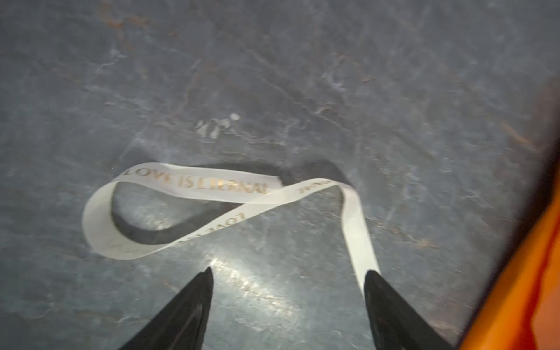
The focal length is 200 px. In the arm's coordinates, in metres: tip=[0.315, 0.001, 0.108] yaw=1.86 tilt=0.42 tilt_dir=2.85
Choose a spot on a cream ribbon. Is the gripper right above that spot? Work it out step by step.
Cream ribbon: pixel (255, 190)
Going straight down, the gripper lands at: (256, 216)
Gap right in the image ~ -0.001 m
Gap up in the image ~ 0.024 m
Image right, in the arm's axes = (cos(yaw), sin(yaw)) = (cos(1.86), sin(1.86)) = (-0.285, 0.958)
Image up, in the arm's axes = (-sin(yaw), cos(yaw)) = (-0.958, -0.285)
Move = gap right * image right + gap up * image up = -0.001 * (-0.285, 0.958) + 0.024 * (-0.958, -0.285) = (-0.023, -0.008) m
Goal = tip + move = (0.315, 0.001) + (-0.023, -0.008) = (0.292, -0.007) m
Length of the move = sqrt((-0.023)**2 + (-0.008)**2) = 0.024 m
Lined up (within 0.02 m)? 0.024 >= 0.02, so no
